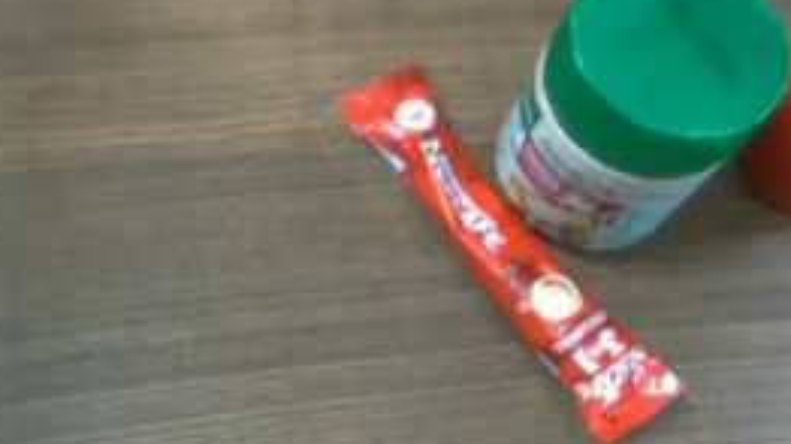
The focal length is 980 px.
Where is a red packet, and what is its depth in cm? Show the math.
Pixel: (620, 379)
Edge pixels: (368, 85), (649, 422)
Size in the image = √((649 − 368)² + (422 − 85)²) = 439 px
Physical size ≈ 15.5 cm
Distance = focal length × physical size ÷ size in the image = 980 × 15.5 ÷ 439 = 34.6 cm
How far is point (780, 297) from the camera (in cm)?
34.9
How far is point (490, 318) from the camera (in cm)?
34.3
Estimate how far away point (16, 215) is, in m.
0.350
